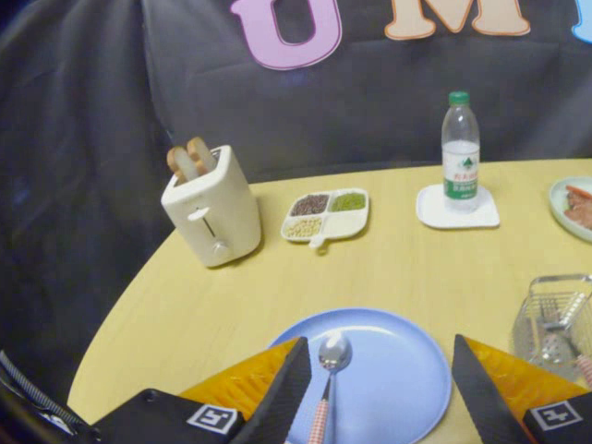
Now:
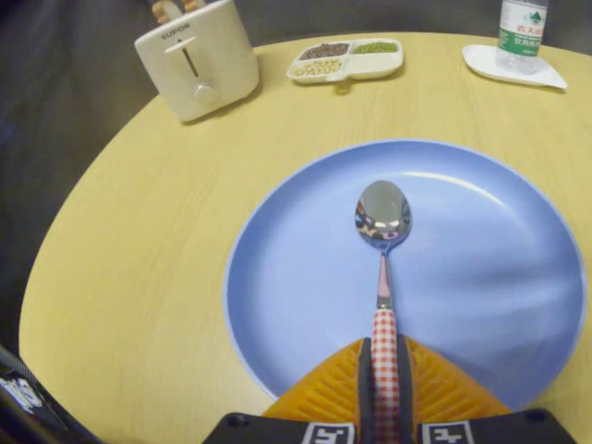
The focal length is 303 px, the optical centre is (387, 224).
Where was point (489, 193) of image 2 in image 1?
[407, 340]
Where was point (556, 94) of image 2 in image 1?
[489, 231]
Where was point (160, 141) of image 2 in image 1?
[189, 279]
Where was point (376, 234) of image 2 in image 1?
[335, 368]
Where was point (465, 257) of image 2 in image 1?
[388, 380]
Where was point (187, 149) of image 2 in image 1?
[213, 292]
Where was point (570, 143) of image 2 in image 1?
[488, 283]
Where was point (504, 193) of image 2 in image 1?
[416, 340]
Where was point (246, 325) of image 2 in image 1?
hidden
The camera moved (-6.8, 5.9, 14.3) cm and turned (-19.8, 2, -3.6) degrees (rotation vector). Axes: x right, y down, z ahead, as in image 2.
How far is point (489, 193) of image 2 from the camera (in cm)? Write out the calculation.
Same point in image 1: (407, 340)
Lens distortion: too large to triangulate
Estimated depth ≈ 21.0 cm
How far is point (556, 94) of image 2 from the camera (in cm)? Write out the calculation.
Same point in image 1: (489, 231)
Lens distortion: too large to triangulate
Estimated depth ≈ 32.9 cm
